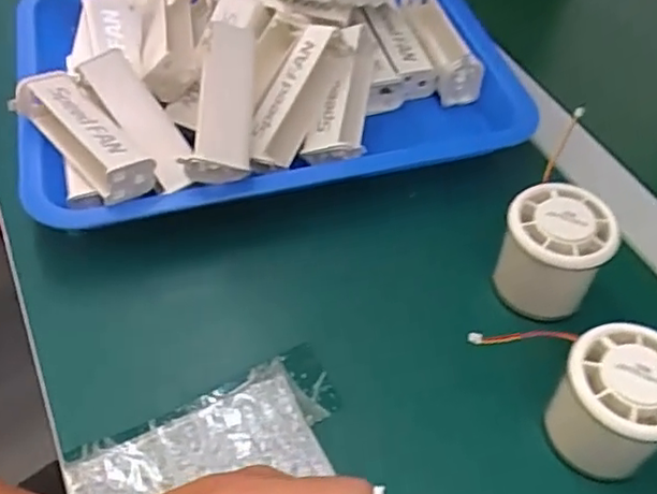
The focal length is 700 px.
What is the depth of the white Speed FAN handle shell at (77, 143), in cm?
43.3
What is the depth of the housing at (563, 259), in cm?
39.7
